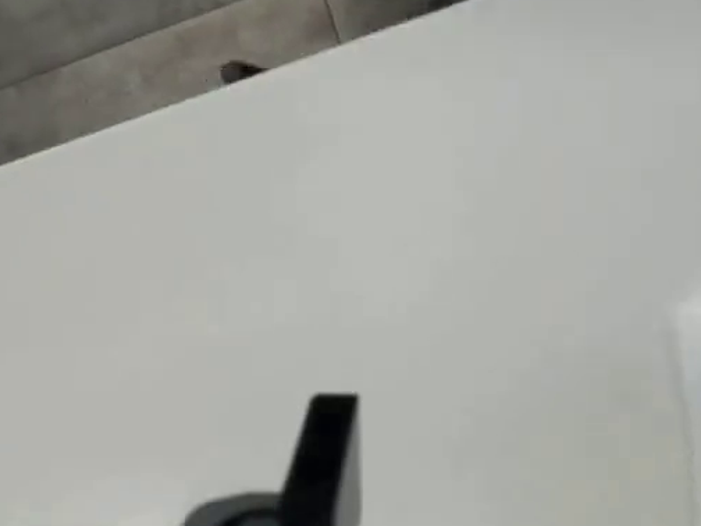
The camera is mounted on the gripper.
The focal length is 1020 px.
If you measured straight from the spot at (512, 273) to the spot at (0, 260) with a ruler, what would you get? 19.9 cm
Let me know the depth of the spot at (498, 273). 36.8 cm
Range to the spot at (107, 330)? 40.4 cm
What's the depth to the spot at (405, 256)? 37.5 cm
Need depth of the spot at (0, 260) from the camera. 41.1 cm
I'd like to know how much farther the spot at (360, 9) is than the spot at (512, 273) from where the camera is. 85.4 cm
